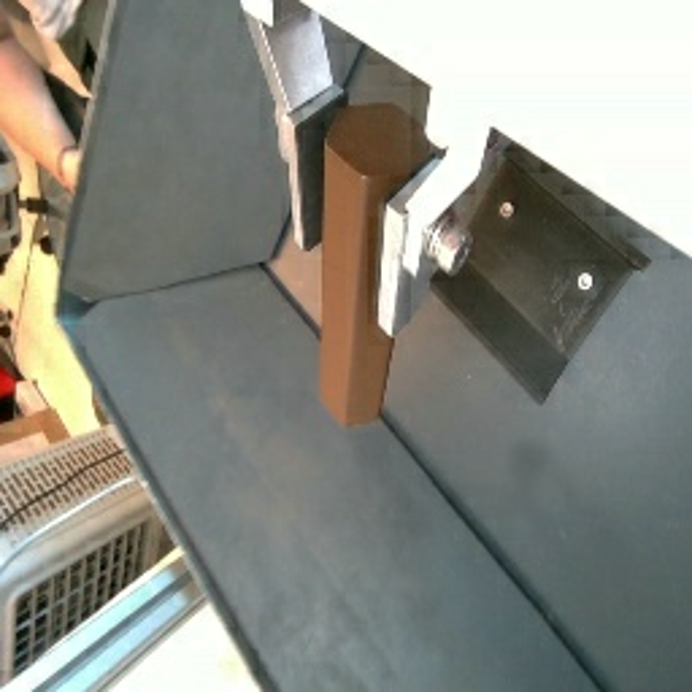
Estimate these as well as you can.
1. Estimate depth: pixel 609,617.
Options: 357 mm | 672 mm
357 mm
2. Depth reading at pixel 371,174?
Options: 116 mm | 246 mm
116 mm
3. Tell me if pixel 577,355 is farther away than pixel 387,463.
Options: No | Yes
No
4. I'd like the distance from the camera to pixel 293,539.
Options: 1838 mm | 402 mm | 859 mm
402 mm
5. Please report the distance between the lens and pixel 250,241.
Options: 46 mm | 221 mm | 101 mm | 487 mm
487 mm
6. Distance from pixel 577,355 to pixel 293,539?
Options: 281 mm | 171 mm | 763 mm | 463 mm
281 mm
